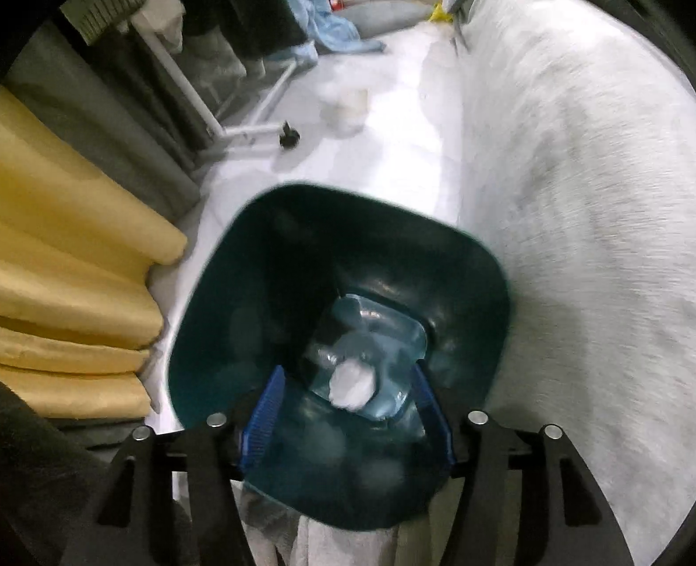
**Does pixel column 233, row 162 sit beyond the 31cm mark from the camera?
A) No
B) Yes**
B) Yes

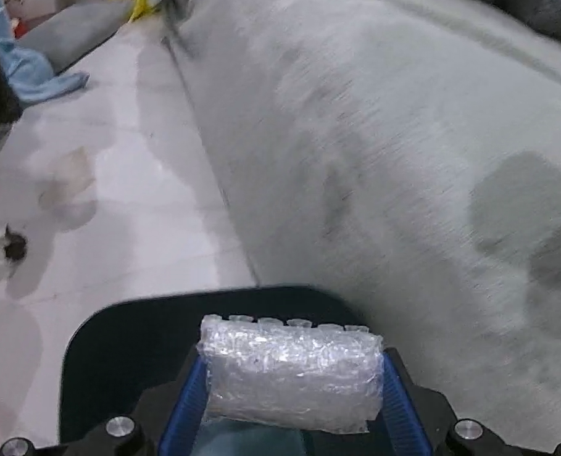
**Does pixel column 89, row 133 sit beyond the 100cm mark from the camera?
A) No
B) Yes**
A) No

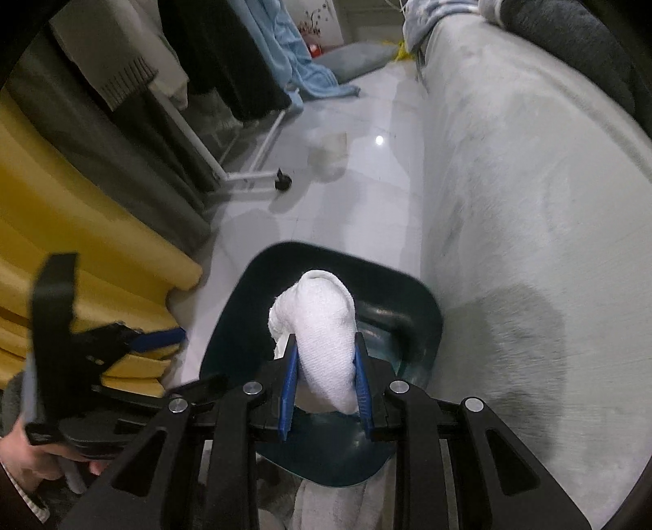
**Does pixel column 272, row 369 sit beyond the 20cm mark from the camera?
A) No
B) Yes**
A) No

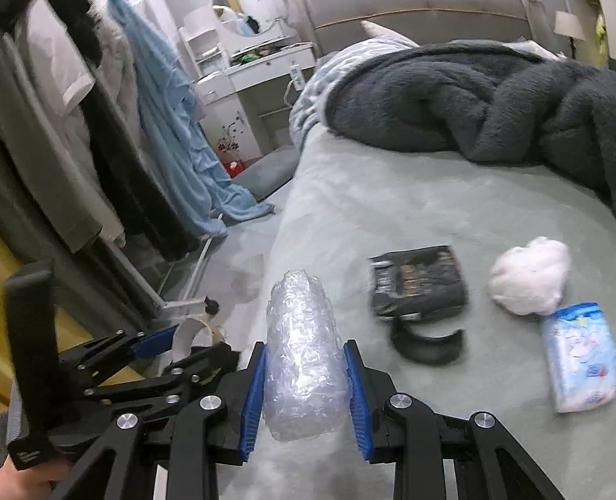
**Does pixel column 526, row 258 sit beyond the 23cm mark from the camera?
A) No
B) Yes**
A) No

